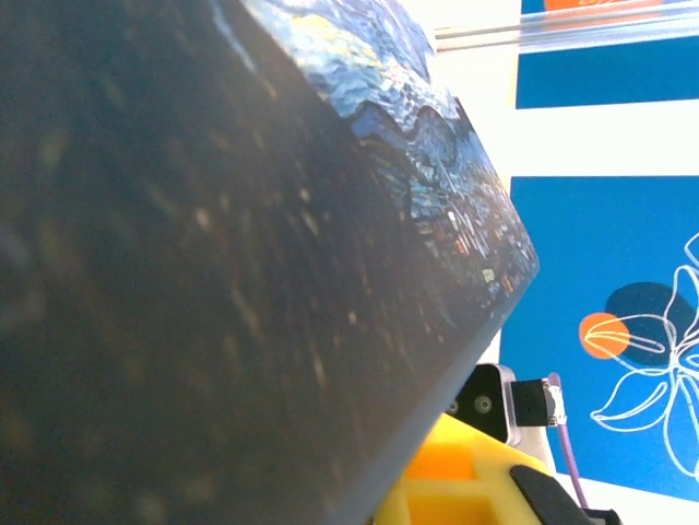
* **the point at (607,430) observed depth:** 56.1 cm
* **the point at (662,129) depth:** 60.2 cm
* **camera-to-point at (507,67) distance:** 69.2 cm
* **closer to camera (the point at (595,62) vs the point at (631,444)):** The point at (631,444)
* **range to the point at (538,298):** 61.6 cm
